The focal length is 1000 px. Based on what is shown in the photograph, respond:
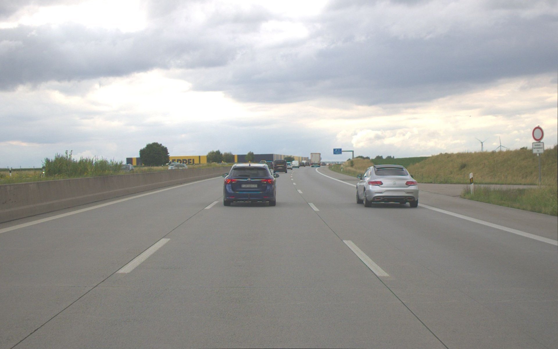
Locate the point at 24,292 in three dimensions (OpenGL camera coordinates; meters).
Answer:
(-2.97, -1.42, -11.74)

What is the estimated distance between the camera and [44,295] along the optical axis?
37.3 feet

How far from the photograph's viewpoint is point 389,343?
8463 millimetres

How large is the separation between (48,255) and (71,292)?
4605 mm

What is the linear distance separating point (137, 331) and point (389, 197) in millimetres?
22677

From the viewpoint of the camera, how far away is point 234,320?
378 inches

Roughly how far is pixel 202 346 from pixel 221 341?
0.75 ft

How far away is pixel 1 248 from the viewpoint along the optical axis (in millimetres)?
17263

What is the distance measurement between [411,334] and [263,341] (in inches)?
55.2

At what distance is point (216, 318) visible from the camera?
986 cm

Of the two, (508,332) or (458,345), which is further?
(508,332)

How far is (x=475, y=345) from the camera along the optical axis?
844 centimetres

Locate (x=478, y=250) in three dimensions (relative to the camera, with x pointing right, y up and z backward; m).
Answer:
(3.53, -1.39, -17.44)

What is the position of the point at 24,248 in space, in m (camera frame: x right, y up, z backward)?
(-4.43, -1.34, -17.46)

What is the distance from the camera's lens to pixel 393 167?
31.9 meters

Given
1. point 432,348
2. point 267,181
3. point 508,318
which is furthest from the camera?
point 267,181

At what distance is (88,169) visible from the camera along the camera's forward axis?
40.2 meters

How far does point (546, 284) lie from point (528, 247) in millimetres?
5583

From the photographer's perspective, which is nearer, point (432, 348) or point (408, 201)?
point (432, 348)

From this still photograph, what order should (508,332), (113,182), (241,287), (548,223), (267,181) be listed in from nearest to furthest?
(508,332), (241,287), (548,223), (267,181), (113,182)

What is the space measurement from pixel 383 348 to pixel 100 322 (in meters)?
2.85

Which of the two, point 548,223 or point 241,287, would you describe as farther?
point 548,223

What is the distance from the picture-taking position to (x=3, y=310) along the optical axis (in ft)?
33.6
